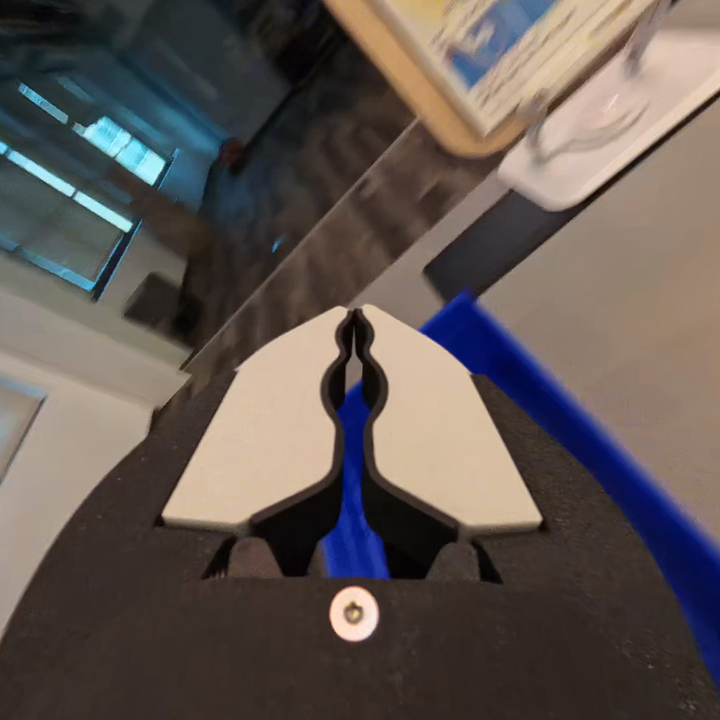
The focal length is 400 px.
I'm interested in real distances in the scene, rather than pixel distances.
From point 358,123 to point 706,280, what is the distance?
11.855ft

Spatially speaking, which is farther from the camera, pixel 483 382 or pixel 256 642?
pixel 483 382

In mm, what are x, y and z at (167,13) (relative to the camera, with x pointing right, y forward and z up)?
(-2393, 4662, 4327)

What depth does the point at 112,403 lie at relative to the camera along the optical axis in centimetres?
303.4

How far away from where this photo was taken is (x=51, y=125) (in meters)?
4.454

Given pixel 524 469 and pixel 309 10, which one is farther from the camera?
pixel 309 10

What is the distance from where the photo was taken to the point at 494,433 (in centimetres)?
8.2

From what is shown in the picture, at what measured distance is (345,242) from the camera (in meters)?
2.406

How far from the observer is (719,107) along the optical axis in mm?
365

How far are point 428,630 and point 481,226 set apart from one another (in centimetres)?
53.3

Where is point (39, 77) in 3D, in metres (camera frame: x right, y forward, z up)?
(-3.836, 4.542, 3.401)

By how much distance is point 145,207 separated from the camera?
15.061ft

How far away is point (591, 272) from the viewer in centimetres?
38.0

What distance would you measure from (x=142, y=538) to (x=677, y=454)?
1.088 ft

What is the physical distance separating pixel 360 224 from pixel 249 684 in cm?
248.2

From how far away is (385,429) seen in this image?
82 mm

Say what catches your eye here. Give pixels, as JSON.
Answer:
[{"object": "blue bin", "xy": [603, 476]}]
